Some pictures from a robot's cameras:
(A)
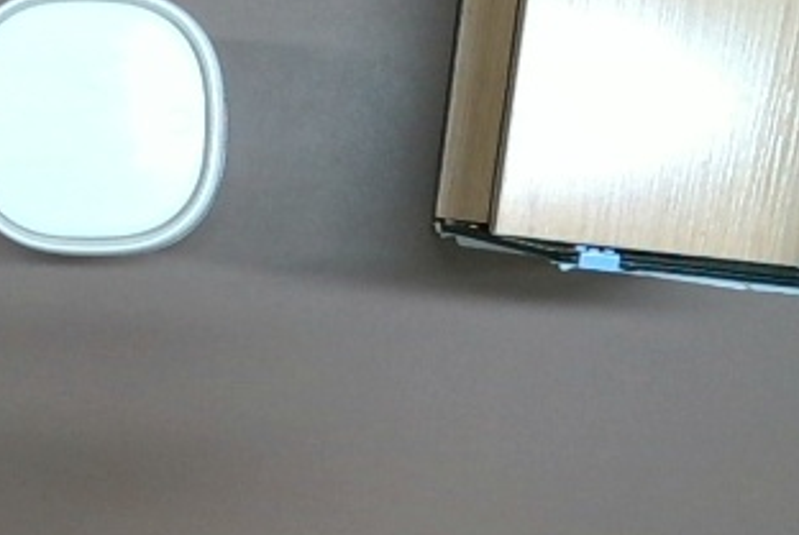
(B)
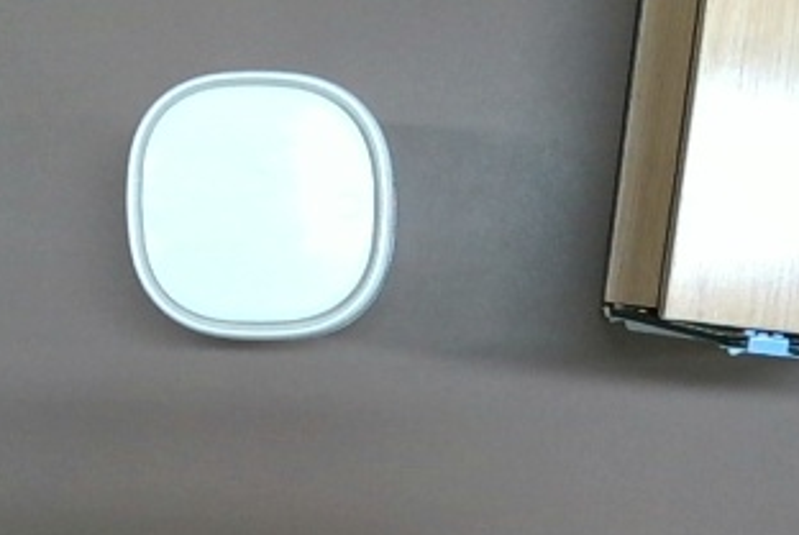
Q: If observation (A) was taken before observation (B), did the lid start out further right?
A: No.
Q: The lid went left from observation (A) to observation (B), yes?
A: No.
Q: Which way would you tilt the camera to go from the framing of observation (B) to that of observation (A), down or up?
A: Down.
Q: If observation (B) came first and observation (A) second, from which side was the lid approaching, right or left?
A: Right.
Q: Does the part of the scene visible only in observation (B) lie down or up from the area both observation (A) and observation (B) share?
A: Up.
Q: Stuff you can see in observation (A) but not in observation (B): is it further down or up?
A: Down.
